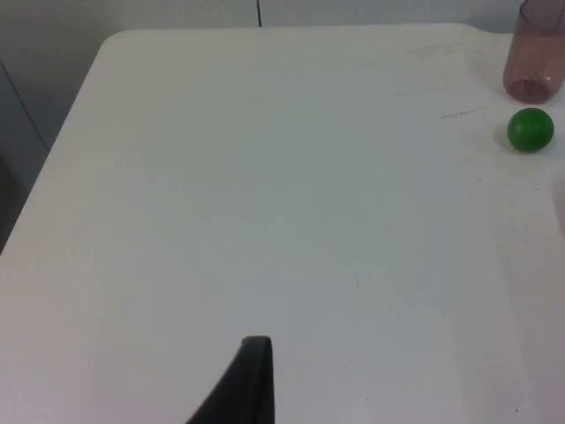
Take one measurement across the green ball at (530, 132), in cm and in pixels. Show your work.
True span: about 4.7 cm
Edge pixels: (530, 108), (530, 153)
Apparent span = 153 - 108 = 45 px
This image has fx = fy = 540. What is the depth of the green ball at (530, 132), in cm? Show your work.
Distance from the camera = focal length * true span / apparent span = 540 * 4.7 / 45 = 56.4 cm
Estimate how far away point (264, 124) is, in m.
0.65
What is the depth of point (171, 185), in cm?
58.1
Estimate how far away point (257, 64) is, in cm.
73.2
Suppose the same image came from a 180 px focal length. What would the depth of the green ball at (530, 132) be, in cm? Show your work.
Distance from the camera = focal length * true span / apparent span = 180 * 4.7 / 45 = 18.8 cm
